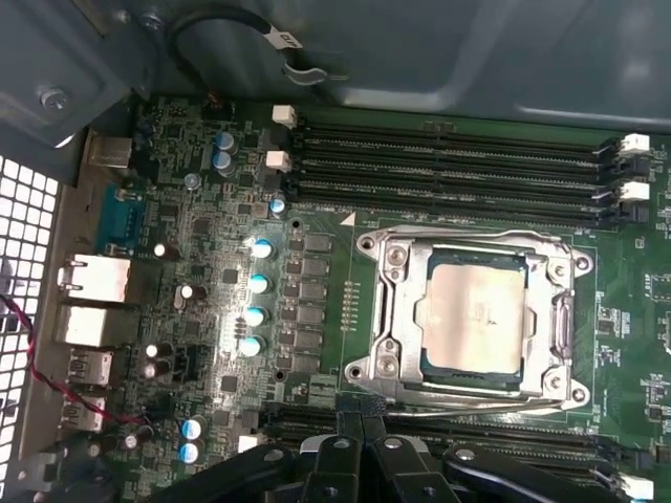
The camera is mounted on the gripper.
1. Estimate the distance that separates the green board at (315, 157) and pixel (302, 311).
About 7.0 cm
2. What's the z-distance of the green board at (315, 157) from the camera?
About 18.9 cm
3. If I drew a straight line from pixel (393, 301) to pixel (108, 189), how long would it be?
About 13.4 cm
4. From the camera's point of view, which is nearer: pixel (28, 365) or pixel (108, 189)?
Pixel (28, 365)
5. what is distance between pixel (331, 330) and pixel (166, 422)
About 8.2 cm
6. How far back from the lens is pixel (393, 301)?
About 17.8 cm
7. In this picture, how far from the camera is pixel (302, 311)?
About 17.8 cm
